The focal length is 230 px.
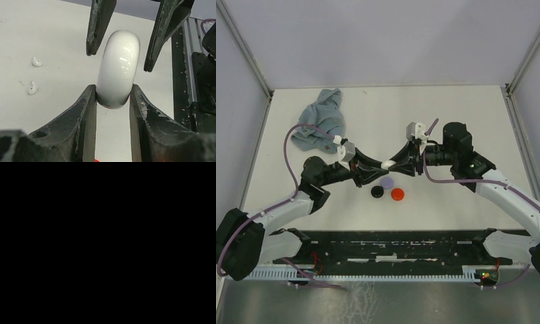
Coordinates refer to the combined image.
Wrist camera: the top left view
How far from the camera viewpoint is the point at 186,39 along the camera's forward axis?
0.644 m

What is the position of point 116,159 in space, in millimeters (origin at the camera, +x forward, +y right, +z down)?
(368, 14, 124)

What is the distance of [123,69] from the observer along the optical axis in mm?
117

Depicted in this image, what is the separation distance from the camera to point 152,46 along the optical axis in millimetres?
126

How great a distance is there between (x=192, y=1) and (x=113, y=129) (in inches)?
11.29

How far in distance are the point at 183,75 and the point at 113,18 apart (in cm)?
27.5

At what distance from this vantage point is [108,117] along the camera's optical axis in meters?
0.421

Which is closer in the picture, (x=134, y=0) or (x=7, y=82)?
(x=7, y=82)

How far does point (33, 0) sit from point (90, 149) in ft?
2.224

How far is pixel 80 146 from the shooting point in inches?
2.97

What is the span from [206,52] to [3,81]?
509 millimetres

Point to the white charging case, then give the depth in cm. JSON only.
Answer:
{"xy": [118, 69], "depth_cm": 11.6}

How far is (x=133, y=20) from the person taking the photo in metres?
0.679

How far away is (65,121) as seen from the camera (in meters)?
0.091

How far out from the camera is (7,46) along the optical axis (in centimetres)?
52.0

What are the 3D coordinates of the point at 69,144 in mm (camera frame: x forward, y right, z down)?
(62, -10, 17)

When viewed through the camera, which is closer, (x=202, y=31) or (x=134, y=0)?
(x=202, y=31)

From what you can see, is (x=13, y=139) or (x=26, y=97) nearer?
(x=13, y=139)
